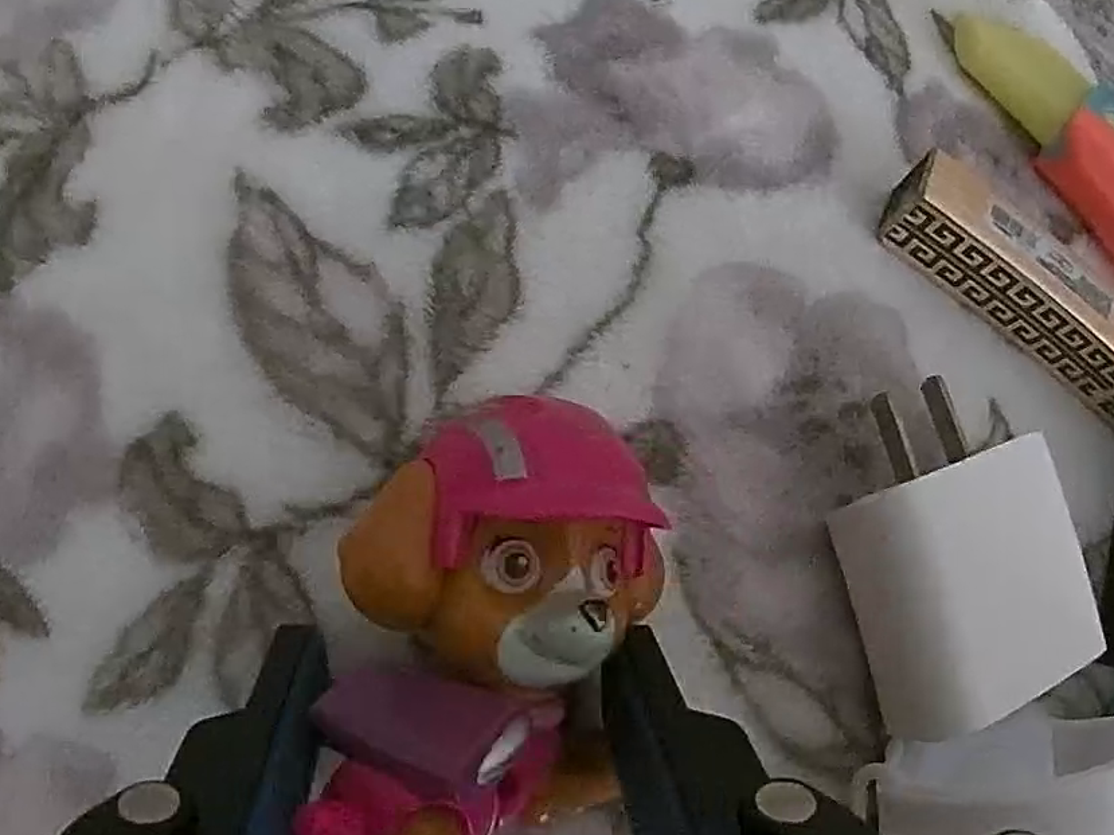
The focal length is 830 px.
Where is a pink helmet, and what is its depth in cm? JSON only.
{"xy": [530, 456], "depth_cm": 10.2}
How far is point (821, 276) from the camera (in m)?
0.147
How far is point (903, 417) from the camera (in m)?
0.141
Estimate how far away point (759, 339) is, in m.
0.143
